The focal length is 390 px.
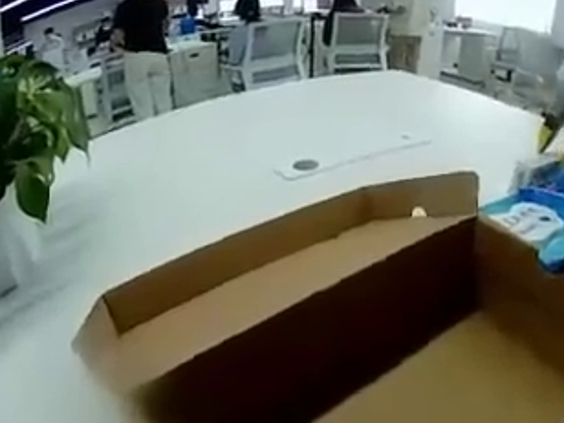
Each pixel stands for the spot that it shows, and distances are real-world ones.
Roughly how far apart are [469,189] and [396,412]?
19.2cm

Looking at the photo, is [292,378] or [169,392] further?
[292,378]

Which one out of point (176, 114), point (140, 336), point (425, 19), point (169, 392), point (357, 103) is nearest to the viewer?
point (169, 392)

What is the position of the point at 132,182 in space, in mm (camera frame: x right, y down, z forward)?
(-266, -59, 647)

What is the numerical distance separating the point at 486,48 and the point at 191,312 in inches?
185.08

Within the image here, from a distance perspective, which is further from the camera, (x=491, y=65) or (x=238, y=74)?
(x=491, y=65)

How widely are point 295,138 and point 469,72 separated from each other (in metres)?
4.287

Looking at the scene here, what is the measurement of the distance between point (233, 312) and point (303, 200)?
10.97 inches

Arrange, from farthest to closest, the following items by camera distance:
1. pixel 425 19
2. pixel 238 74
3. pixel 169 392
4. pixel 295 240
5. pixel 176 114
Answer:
pixel 425 19
pixel 238 74
pixel 176 114
pixel 295 240
pixel 169 392

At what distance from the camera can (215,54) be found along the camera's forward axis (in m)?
2.898

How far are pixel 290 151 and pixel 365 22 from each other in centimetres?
273.1

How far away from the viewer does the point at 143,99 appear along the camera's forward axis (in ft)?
8.636

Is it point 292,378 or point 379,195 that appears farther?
point 379,195

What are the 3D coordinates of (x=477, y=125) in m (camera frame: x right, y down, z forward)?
(0.407, -0.202, 0.749)

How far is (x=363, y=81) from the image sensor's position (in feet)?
3.662

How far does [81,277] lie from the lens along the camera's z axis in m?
0.434

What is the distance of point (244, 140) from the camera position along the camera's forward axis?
0.736 meters

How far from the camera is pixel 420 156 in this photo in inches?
23.88

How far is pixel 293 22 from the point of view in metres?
2.577

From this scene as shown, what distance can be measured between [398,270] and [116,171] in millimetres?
620

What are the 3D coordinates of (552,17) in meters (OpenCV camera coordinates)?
(2.877, -2.502, 3.319)

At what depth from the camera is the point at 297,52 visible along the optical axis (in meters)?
2.710

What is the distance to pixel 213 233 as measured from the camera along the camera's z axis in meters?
0.471
